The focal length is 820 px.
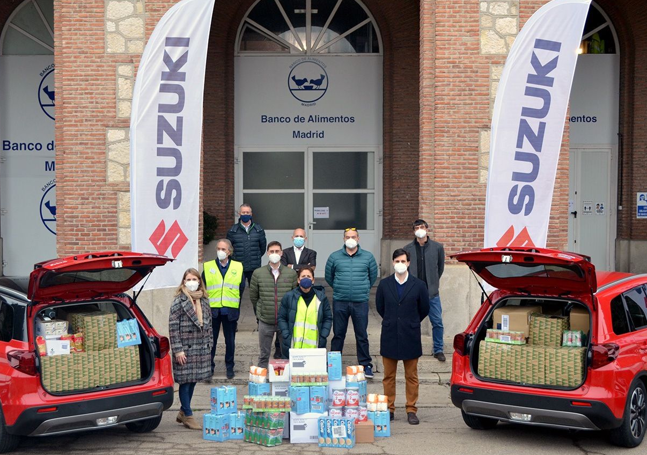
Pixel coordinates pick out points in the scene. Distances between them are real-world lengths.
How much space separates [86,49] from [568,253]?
7935mm

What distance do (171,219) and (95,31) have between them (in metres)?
3.53

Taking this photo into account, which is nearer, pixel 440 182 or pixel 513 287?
pixel 513 287

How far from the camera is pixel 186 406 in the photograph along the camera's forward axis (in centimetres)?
861

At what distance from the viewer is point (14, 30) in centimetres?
1798

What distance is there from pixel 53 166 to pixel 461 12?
998 cm

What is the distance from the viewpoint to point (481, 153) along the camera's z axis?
12.5 m

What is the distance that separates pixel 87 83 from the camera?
484 inches

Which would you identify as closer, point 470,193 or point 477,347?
point 477,347

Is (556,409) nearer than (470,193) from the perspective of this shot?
Yes

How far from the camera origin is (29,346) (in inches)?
293

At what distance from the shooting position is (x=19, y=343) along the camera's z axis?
7.49 meters

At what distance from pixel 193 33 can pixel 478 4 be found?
4440 mm

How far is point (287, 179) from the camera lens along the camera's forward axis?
60.5 feet

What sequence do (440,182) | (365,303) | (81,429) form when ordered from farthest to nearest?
(440,182) > (365,303) > (81,429)

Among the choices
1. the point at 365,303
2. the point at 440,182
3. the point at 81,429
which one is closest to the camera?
the point at 81,429

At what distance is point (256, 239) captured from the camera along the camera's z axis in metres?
12.4

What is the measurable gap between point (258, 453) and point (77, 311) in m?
2.31

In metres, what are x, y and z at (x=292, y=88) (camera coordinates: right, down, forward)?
(-0.69, -3.09, 18.25)

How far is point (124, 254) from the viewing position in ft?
25.8

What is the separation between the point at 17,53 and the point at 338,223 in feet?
26.3

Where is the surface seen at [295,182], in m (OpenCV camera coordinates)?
(-0.62, -1.02, 18.45)

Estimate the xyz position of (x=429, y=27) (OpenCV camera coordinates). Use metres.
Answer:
(1.64, -3.09, 12.66)
